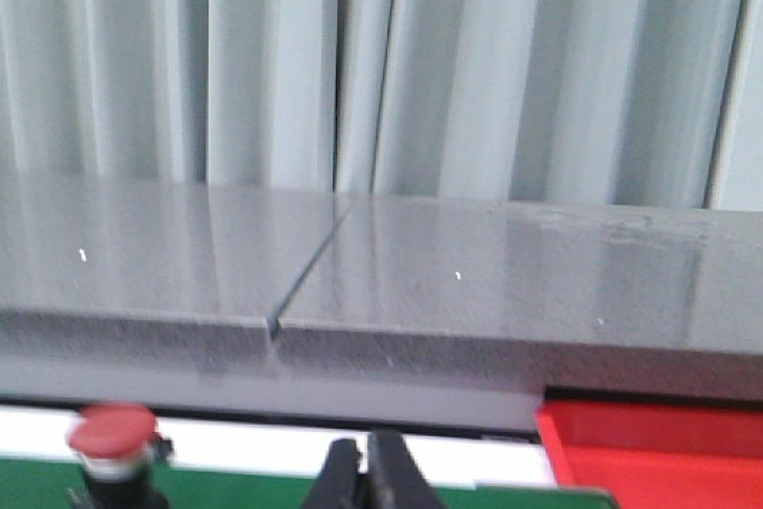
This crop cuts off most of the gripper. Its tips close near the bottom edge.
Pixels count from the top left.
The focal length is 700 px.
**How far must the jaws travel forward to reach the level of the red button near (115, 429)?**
6.0 inches

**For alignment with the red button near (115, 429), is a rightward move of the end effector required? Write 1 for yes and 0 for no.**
0

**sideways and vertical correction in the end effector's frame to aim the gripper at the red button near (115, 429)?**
left 4.1 inches, down 3.2 inches

